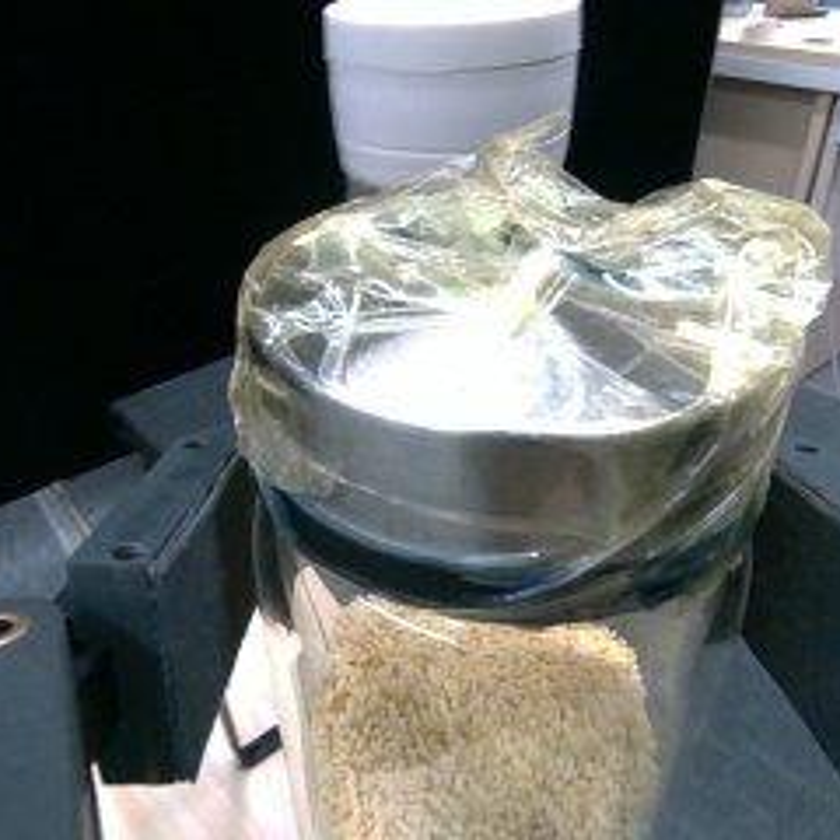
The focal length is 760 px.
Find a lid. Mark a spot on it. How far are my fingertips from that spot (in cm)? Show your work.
Where the fingertips would meet: pixel (482, 464), depth ≈ 11.2 cm
Lid: pixel (421, 36), depth ≈ 15.2 cm
Forward = object depth - fingertip depth = 15.2 - 11.2 = 4.0 cm
Right of the fingertips ≈ -0.9 cm
Down from the fingertips ≈ -8.3 cm
Straight-line distance = √(forward² + right² + down²) = √(4.0² + (-0.9)² + (-8.3)²) = 9.3 cm
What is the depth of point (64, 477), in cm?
138.0
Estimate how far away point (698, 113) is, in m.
1.284
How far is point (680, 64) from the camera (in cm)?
123.6
